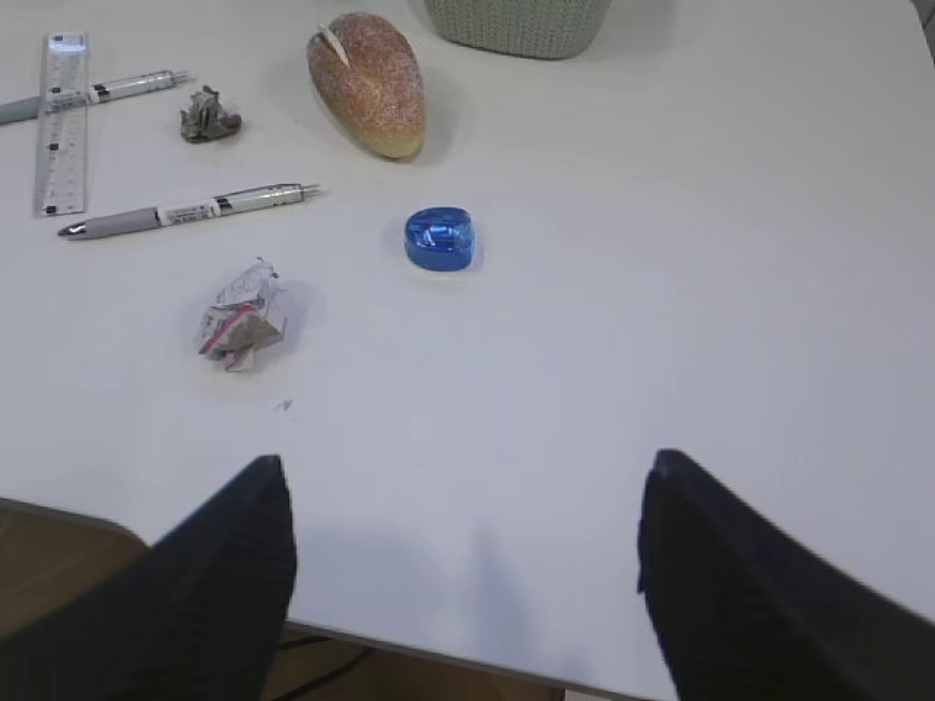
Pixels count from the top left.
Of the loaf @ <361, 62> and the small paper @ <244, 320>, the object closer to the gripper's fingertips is the small paper.
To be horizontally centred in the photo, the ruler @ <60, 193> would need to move right.
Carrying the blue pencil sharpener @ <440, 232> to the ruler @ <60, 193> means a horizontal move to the left in the frame.
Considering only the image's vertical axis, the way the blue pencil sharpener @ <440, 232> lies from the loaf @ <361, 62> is down.
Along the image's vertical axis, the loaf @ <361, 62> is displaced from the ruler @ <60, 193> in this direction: up.
